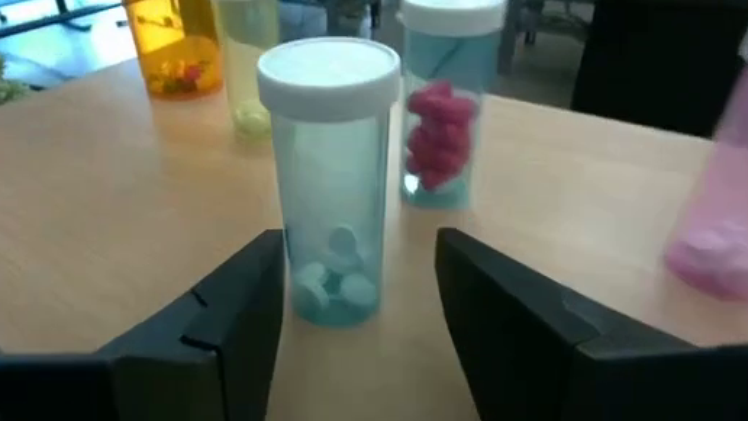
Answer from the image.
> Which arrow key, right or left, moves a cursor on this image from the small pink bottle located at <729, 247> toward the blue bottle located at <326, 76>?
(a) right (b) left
b
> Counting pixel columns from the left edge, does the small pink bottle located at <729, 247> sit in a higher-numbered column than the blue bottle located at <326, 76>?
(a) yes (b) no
a
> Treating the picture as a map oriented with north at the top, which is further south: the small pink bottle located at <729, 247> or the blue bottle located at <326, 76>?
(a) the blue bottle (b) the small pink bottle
b
